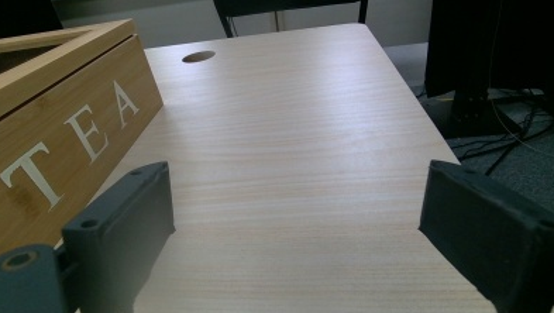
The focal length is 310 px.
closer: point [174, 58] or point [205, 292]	point [205, 292]
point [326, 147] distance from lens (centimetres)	22.3
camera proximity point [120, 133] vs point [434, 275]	point [434, 275]
